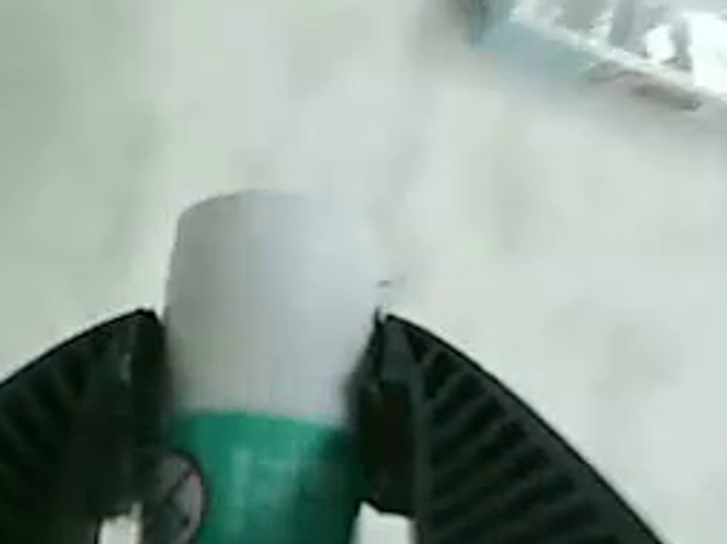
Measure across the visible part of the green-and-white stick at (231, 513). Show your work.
Actual span ≈ 1.9 cm
Opposite edges: (145, 507), (354, 522)
Span in pixels = sqrt((354 - 145)^2 + (522 - 507)^2) = 210 px
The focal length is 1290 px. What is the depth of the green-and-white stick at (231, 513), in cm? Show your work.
Depth = focal length * actual span / span in pixels = 1290 * 1.9 / 210 = 11.7 cm
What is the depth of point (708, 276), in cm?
21.3
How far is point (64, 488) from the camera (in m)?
0.104
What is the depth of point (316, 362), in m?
0.123
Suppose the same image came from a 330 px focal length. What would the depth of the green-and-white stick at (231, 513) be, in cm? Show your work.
Depth = focal length * actual span / span in pixels = 330 * 1.9 / 210 = 3.0 cm
